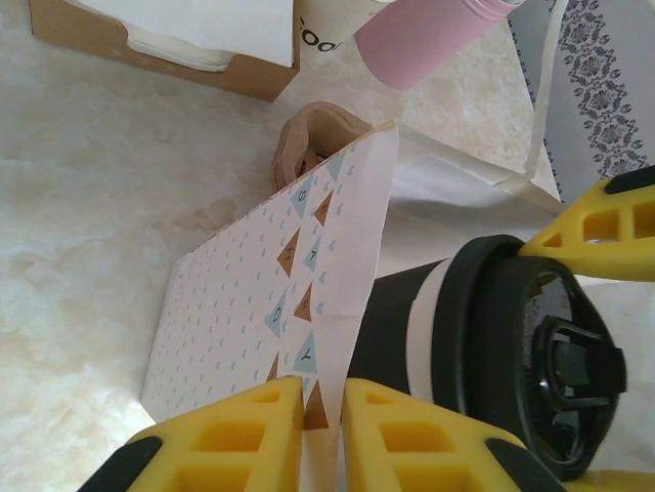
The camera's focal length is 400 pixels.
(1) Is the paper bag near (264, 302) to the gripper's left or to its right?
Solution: left
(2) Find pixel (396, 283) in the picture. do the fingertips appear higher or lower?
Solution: lower
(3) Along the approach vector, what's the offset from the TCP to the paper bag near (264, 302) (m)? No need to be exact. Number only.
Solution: 0.05
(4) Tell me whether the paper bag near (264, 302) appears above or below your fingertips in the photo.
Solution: above
